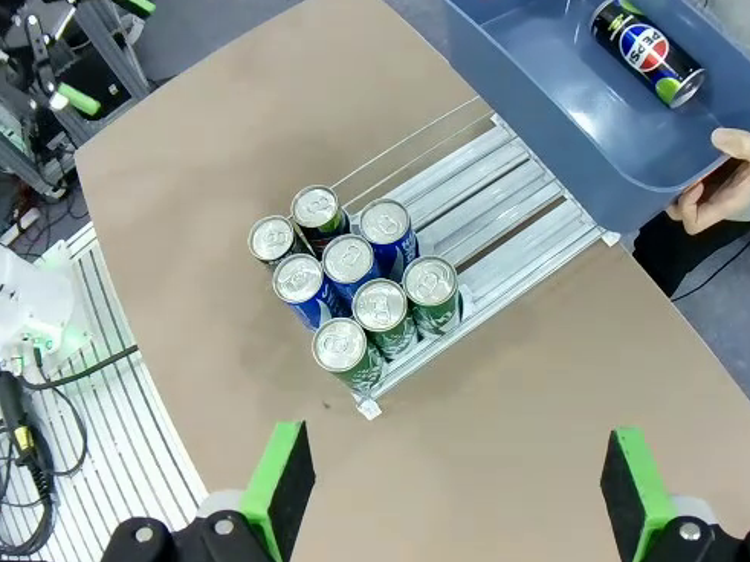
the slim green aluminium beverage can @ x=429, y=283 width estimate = 4.4 cm
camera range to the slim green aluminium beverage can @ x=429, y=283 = 51.8 cm
